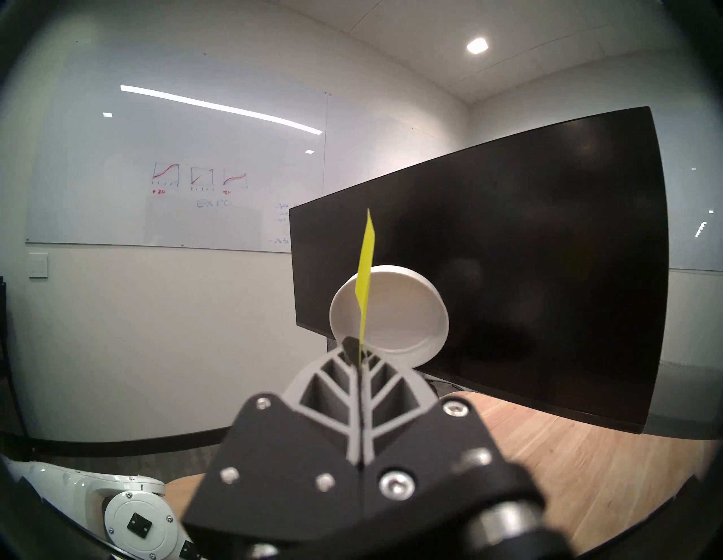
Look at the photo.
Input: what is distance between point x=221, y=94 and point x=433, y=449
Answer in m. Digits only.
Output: 2.04
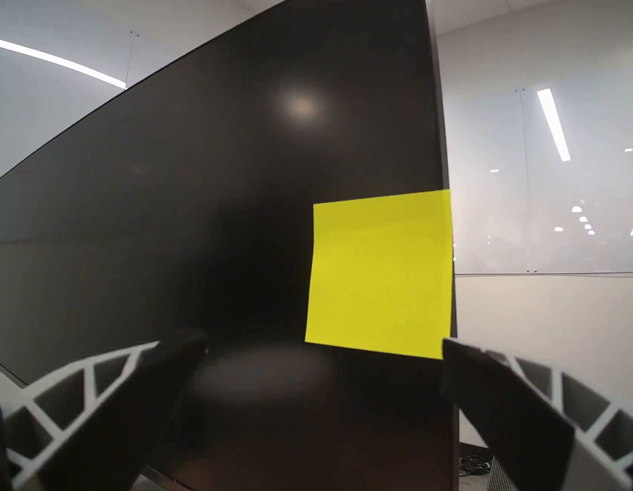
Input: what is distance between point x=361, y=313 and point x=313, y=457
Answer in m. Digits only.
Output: 0.09
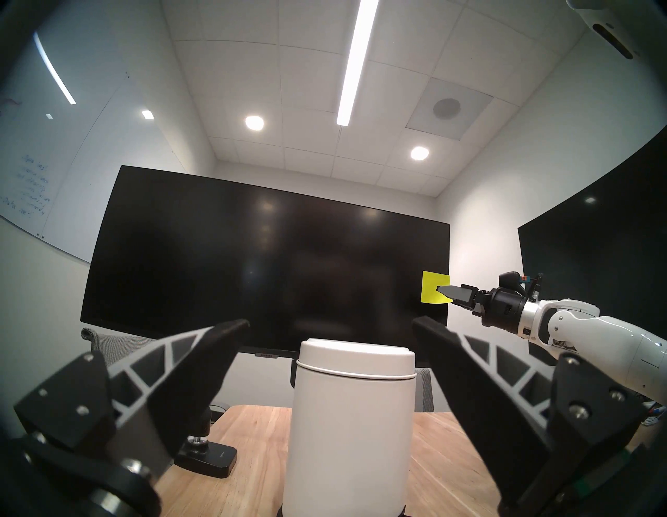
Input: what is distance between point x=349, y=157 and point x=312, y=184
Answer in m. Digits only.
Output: 0.65
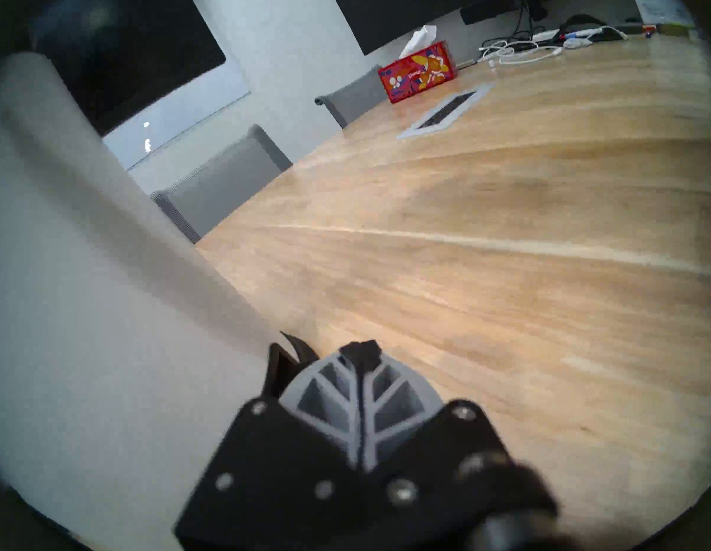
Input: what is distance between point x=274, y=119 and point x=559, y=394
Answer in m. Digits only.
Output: 2.96
